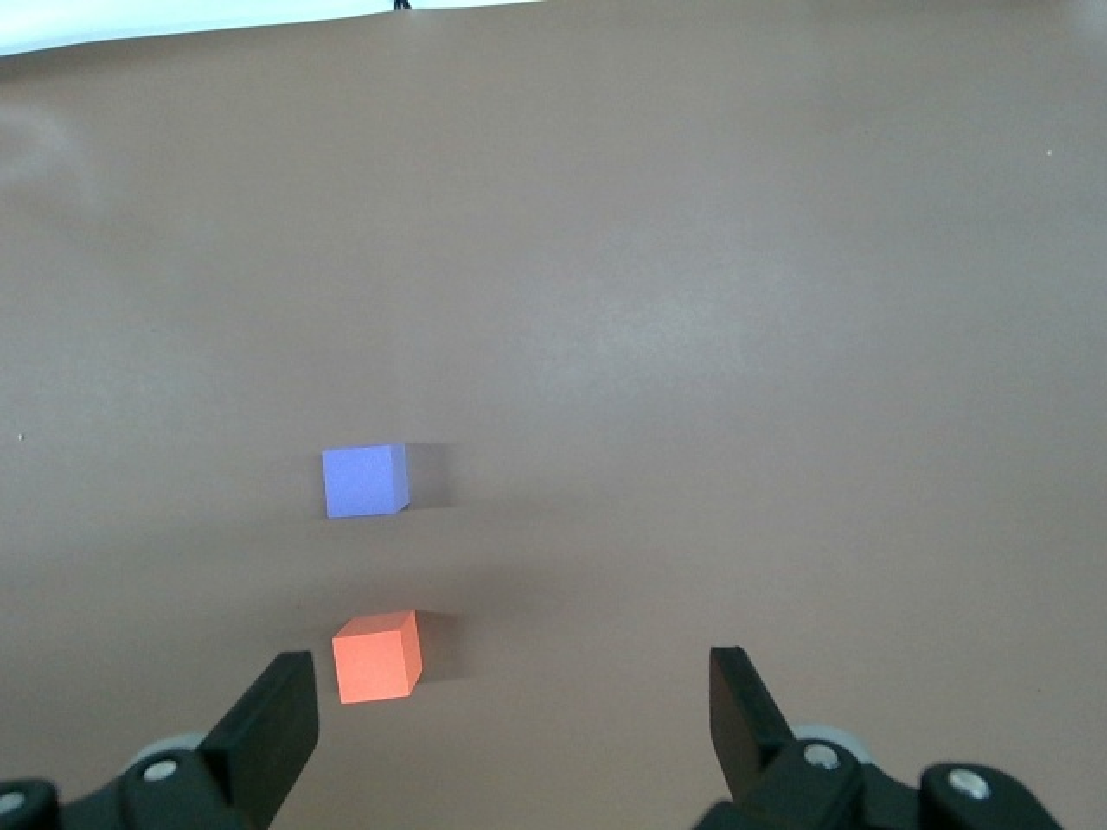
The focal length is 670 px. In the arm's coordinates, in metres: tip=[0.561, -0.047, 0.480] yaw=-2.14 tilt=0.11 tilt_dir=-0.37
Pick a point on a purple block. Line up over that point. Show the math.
Purple block: at (364, 483)
Going straight down, the gripper lands at: (553, 473)
Error right in the image ≈ -0.163 m
Error up in the image ≈ 0.001 m
Image right, in the arm's axes = (cos(yaw), sin(yaw)) = (cos(-2.14), sin(-2.14)) = (-0.539, -0.842)
Image up, in the arm's axes = (-sin(yaw), cos(yaw)) = (0.842, -0.539)
Move = error right × image right + error up × image up = -0.163 × (-0.539, -0.842) + 0.001 × (0.842, -0.539) = (0.089, 0.137) m
New position = tip + move = (0.561, -0.047) + (0.089, 0.137) = (0.650, 0.090) m
Distance to move = √(0.089² + 0.137²) = 0.163 m
Lined up before the move (within 0.02 m)? 0.163 ≥ 0.02, so no
